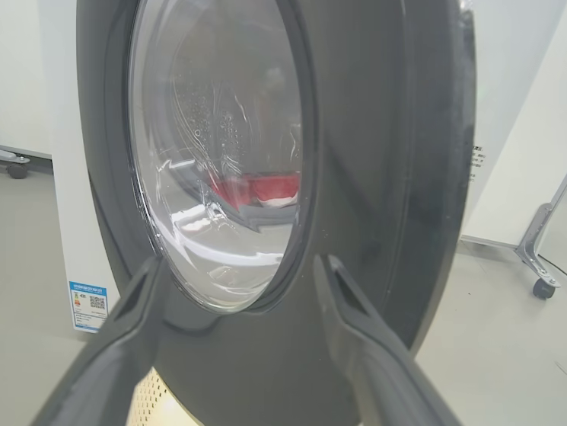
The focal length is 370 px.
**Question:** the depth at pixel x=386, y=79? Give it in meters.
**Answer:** 0.111

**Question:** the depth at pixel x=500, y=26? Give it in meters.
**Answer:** 0.375

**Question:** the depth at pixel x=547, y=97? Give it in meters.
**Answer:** 0.957

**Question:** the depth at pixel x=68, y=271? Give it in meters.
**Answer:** 0.526

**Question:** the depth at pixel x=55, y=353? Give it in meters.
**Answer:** 0.562

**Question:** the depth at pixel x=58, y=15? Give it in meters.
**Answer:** 0.362

